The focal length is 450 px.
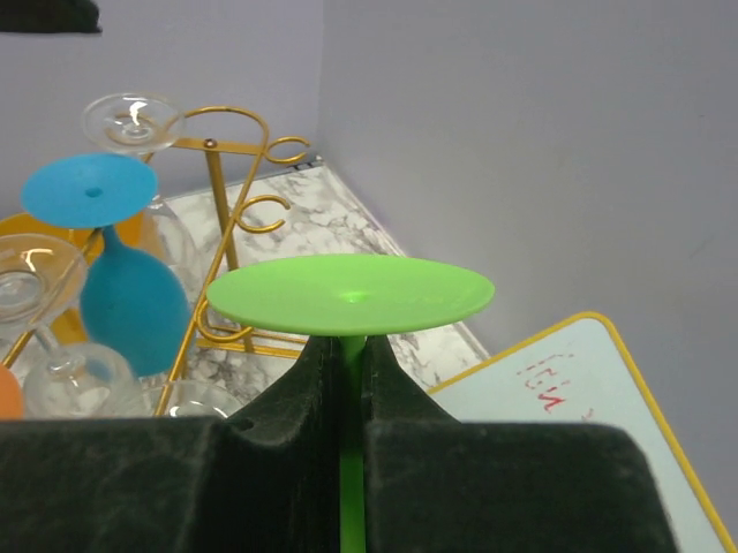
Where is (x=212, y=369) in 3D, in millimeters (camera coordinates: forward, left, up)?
(576, 204, -114)

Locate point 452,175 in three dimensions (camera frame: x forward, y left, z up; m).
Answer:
(0.597, -0.106, 0.138)

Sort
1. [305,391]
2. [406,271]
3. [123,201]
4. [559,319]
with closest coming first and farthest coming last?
[305,391] → [406,271] → [123,201] → [559,319]

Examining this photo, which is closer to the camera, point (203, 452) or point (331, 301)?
point (203, 452)

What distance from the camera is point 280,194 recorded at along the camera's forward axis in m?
0.819

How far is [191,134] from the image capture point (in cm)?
76.5

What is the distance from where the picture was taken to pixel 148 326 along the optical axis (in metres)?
0.346

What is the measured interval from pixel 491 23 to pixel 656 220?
0.256 meters

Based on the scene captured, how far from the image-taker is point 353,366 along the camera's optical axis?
0.383ft

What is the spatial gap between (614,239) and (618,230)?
0.010 m

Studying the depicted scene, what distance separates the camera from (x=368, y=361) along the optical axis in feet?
0.361

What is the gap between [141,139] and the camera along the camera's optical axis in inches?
12.46

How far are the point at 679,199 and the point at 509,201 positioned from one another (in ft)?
0.622

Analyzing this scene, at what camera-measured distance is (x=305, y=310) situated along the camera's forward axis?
0.351 feet

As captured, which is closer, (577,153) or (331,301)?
(331,301)

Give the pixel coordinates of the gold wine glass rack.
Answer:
(224, 230)

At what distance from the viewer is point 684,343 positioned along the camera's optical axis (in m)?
0.397

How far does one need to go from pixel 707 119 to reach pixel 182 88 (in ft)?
2.248

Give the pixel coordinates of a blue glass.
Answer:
[115,289]
